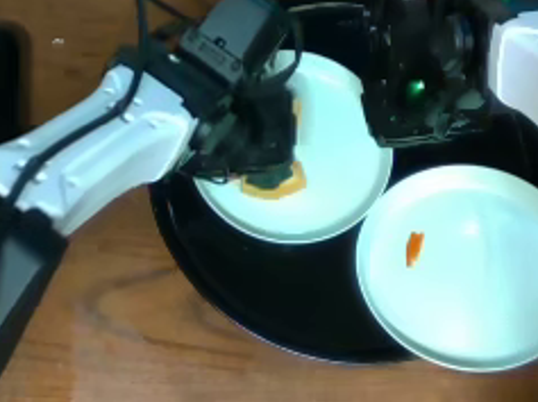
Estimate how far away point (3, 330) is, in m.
0.485
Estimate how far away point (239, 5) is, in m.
0.711
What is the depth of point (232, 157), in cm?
80.4
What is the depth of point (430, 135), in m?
0.848
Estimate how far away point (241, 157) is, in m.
0.811
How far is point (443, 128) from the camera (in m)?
0.842
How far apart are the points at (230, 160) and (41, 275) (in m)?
0.349
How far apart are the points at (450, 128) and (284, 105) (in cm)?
14.8
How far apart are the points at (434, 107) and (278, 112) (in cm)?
12.1
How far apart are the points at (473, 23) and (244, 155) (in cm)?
20.4
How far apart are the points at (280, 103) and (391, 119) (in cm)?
9.9
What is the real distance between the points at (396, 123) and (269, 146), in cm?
11.3
